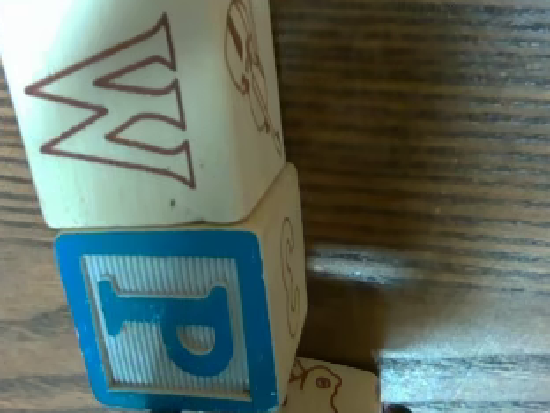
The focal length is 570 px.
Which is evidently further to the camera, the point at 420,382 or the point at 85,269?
the point at 420,382

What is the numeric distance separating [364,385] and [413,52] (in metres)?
0.060

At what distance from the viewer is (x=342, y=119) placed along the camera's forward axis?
0.096m

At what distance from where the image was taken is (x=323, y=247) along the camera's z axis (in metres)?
0.105

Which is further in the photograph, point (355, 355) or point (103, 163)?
point (355, 355)

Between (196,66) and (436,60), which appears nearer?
(196,66)

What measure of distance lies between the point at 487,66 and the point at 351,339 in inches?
2.19

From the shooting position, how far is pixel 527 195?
0.095m

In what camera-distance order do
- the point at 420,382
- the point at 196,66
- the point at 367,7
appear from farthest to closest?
1. the point at 420,382
2. the point at 367,7
3. the point at 196,66

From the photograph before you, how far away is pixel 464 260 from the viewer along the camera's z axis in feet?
0.331

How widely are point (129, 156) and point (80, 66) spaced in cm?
1.2

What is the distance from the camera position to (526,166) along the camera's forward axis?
0.093 m

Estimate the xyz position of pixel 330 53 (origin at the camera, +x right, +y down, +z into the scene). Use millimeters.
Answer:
(9, -25, 93)

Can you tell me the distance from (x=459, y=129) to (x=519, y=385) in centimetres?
5.2

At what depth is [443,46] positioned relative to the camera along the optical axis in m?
0.089

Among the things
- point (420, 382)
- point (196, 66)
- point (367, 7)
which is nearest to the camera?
point (196, 66)

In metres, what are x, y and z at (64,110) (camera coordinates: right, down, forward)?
(-0.026, -0.012, 0.072)

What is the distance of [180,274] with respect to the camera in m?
0.078

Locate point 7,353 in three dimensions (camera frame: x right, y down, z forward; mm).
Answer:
(-61, 34, 129)

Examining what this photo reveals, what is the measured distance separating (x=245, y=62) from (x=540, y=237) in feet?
0.192

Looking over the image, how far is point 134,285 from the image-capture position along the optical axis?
8.0 cm

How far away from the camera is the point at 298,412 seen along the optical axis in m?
0.098
